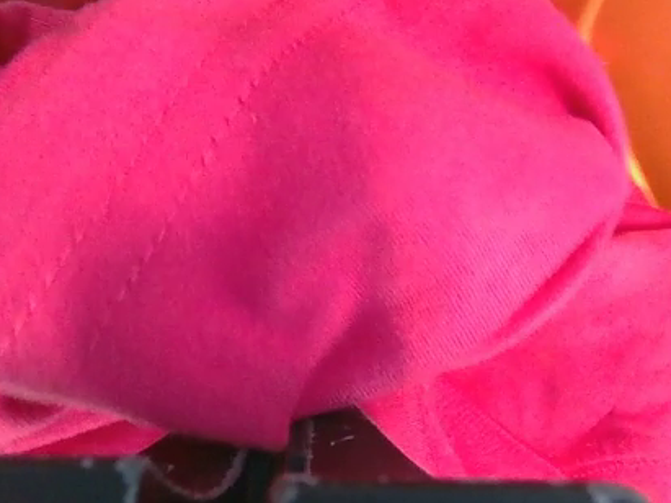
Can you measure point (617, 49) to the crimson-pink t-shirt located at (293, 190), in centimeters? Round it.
About 12 centimeters
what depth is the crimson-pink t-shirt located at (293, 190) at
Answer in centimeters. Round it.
About 10 centimeters
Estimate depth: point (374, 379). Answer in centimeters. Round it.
About 10 centimeters
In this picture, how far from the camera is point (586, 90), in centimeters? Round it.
About 13 centimeters
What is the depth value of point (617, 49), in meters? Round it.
About 0.17 meters
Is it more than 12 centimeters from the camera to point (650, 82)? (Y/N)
Y
